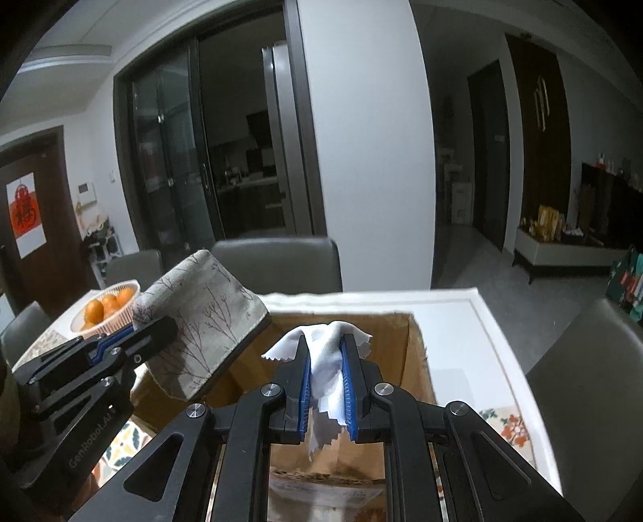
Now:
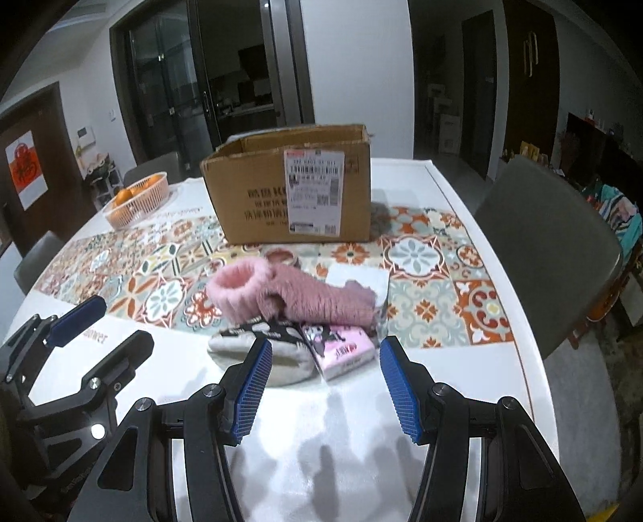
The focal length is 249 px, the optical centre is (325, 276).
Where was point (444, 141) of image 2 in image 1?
[457, 212]
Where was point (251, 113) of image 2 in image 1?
[259, 184]
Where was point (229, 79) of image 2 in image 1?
[237, 146]
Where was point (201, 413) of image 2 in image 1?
on the gripper
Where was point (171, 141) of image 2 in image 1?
[170, 215]
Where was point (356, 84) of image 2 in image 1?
[370, 162]
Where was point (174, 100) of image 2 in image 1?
[173, 169]
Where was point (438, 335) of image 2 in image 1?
out of view
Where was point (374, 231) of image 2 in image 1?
hidden
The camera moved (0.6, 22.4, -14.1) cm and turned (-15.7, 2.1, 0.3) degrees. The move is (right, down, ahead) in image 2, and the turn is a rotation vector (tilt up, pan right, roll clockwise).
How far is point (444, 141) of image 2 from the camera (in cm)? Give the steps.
Same point in image 1: (457, 212)
Lens distortion: too large to triangulate
Depth ≈ 276.0 cm
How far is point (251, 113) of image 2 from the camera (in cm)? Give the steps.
Same point in image 1: (259, 184)
Lens distortion: too large to triangulate
Depth ≈ 280.8 cm
